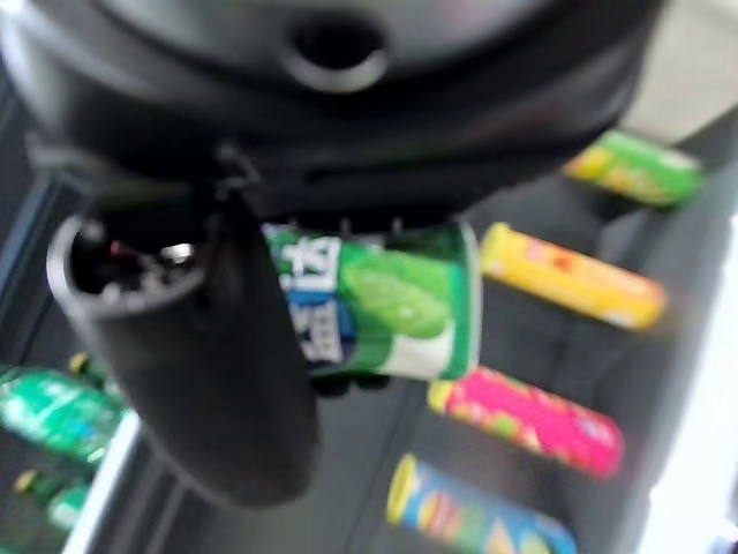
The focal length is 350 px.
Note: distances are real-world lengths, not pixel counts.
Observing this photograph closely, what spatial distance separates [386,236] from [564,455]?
0.40m

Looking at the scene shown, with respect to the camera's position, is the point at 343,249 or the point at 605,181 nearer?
the point at 343,249

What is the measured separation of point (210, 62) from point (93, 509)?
39.6 cm

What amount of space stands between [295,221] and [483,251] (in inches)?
15.13

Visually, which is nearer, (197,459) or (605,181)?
(197,459)

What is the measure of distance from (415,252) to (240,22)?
0.06 meters

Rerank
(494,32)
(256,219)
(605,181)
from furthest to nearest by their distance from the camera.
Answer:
(605,181) → (256,219) → (494,32)

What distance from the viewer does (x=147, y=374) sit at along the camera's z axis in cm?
6.2

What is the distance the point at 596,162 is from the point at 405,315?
44.4 cm

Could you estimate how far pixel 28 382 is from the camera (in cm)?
36.9

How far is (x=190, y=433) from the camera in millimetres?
72

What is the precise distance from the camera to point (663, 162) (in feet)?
1.29

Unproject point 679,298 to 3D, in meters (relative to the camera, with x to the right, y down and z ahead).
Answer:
(0.348, 0.012, 0.385)

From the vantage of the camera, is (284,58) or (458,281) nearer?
(284,58)

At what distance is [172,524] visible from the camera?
44.6 cm

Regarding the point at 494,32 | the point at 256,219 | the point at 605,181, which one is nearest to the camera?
the point at 494,32

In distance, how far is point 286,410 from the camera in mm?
78

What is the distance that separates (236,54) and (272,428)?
69mm

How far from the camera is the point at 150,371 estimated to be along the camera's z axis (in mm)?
61

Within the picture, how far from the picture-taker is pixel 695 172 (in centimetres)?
39.1

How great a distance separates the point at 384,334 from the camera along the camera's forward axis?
90mm

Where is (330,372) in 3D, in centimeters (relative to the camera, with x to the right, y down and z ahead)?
(-1.1, 2.4, 9.7)

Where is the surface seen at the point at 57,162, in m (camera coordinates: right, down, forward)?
(-0.046, -0.019, 0.051)
